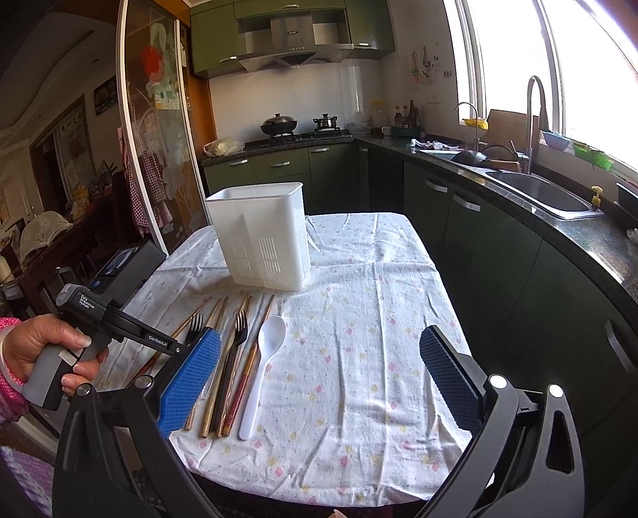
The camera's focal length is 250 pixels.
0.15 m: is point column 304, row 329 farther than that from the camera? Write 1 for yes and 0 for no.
1

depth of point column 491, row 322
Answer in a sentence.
Relative to the camera, point column 491, row 322 sits at a depth of 0.563 m.

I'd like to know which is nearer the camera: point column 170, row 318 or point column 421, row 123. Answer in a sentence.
Depth-wise, of point column 170, row 318 and point column 421, row 123, the nearer is point column 170, row 318.

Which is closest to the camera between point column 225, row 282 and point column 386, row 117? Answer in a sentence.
Comparing point column 225, row 282 and point column 386, row 117, the smaller distance from the camera belongs to point column 225, row 282.

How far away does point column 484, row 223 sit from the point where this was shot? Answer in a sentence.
Relative to the camera, point column 484, row 223 sits at a depth of 0.557 m.

